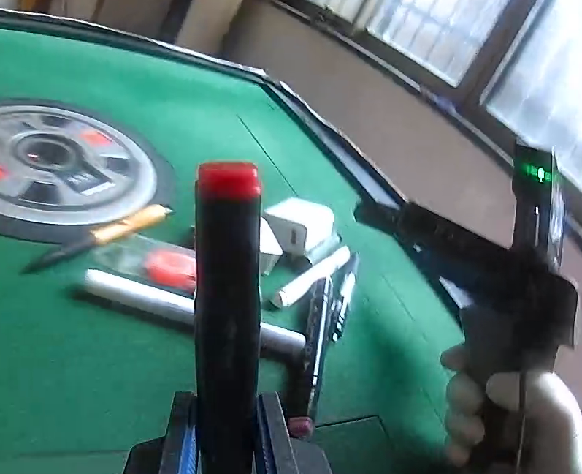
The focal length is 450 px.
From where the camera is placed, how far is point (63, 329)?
21.5 cm

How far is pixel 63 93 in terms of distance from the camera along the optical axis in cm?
43.5

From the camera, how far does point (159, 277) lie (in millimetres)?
280

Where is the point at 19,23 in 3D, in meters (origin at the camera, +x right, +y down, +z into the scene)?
(-0.415, -0.362, 0.567)

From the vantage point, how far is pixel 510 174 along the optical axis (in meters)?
1.121

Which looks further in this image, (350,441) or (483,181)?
(483,181)

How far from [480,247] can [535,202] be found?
5.0 centimetres

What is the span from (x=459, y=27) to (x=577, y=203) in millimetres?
819

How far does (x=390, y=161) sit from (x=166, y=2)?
150.7cm

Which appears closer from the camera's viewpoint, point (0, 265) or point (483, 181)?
point (0, 265)

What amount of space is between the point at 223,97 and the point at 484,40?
3.501 feet

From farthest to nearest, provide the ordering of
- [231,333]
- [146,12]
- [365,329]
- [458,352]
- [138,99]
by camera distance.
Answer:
[146,12] → [138,99] → [365,329] → [458,352] → [231,333]

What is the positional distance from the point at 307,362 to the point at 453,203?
1.105 m

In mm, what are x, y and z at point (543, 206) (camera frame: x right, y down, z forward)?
(156, -22, 245)

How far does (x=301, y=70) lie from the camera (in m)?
1.823

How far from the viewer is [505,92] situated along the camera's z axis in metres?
1.264

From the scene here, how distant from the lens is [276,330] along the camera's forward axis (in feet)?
0.923

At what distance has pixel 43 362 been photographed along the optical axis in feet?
0.633

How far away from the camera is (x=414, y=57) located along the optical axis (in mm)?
1550

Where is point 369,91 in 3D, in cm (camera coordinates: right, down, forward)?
(28.9, -51.8, 153.7)

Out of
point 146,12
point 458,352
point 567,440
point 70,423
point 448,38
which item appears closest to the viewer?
point 70,423

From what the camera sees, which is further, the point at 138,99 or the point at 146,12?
the point at 146,12

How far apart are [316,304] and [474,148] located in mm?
1072
